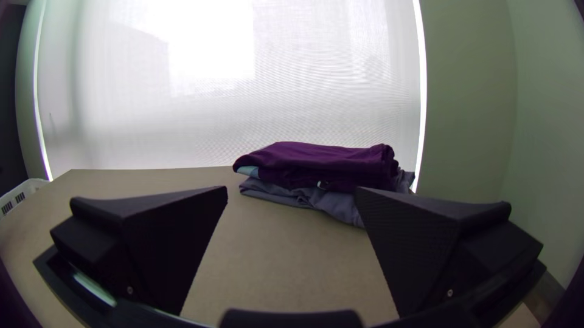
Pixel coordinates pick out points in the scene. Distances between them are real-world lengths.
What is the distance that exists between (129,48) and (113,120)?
257 mm

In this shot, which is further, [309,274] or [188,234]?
[309,274]

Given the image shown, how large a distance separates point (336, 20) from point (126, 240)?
2.142 ft

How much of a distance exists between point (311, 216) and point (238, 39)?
1.612ft

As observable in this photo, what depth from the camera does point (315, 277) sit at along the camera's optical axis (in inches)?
7.87

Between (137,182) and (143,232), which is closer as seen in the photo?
(143,232)

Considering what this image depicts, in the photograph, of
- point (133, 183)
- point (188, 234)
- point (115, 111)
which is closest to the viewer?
point (188, 234)

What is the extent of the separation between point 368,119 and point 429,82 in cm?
27.5

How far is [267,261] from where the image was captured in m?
0.230

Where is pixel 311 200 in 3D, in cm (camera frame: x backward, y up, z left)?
(-33.3, -10.0, -3.2)

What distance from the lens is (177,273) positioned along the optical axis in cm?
5.6

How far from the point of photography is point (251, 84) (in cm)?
56.4

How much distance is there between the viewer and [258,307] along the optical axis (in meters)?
0.161

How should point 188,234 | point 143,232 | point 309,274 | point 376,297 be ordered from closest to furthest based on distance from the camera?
point 143,232 < point 188,234 < point 376,297 < point 309,274

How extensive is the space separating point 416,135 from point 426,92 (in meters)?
0.159

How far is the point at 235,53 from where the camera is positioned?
21.18 inches

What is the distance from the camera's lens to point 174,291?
0.167 ft

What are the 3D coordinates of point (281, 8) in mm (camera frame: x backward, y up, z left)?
(-517, 379, 32)

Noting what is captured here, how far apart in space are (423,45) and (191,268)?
81.5 cm

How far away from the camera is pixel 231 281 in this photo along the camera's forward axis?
0.195 metres

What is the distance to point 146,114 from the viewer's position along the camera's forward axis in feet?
1.793

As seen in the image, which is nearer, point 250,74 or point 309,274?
point 309,274

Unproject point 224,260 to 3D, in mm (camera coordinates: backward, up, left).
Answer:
(-228, -158, 89)
